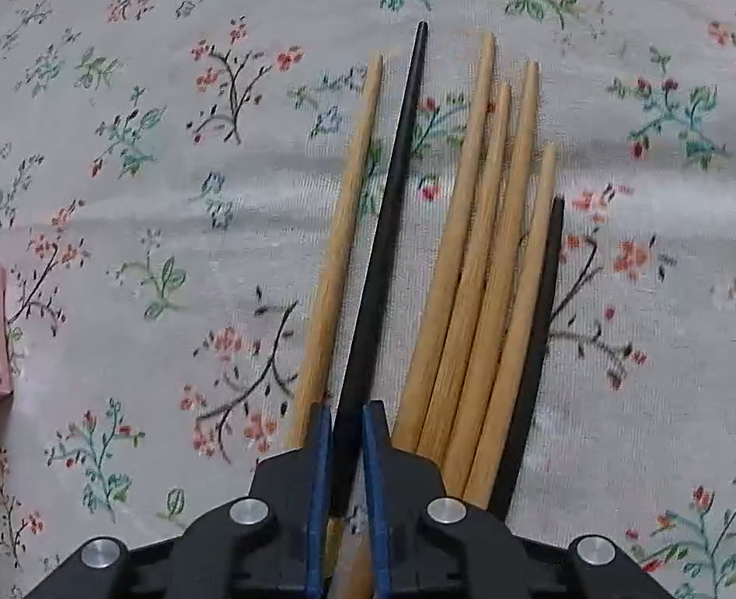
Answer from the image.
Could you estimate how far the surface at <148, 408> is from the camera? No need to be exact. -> 15cm
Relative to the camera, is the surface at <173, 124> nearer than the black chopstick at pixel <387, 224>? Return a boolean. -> false
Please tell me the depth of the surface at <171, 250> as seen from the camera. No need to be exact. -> 16cm
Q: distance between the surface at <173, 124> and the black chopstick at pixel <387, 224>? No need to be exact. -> 10cm
